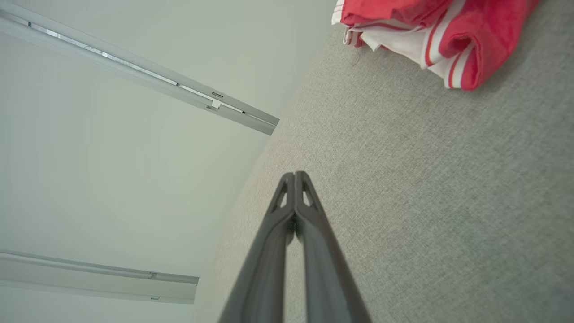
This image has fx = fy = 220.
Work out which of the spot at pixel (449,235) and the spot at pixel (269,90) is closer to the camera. The spot at pixel (449,235)
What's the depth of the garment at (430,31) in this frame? ~14.0 cm
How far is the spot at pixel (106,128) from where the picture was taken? ~70.2 cm
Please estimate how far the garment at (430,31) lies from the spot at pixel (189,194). ~94.7 cm
